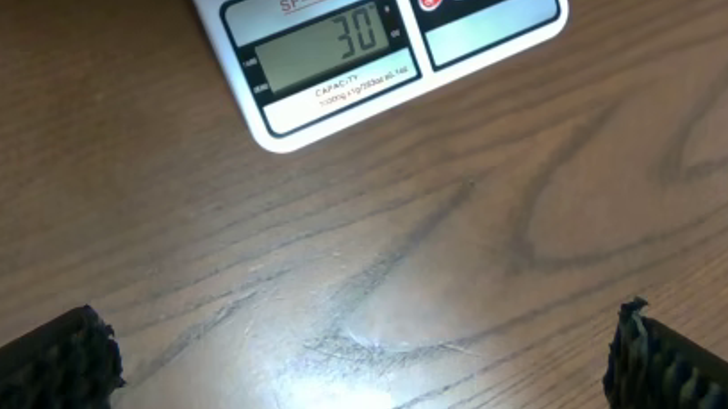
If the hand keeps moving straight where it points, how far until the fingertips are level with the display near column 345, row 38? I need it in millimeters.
~154mm
